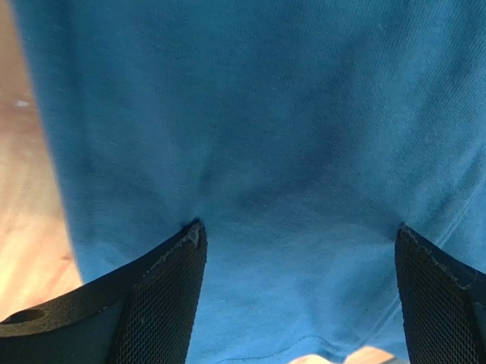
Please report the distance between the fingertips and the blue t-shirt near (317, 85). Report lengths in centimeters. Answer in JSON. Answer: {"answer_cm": 5.8}
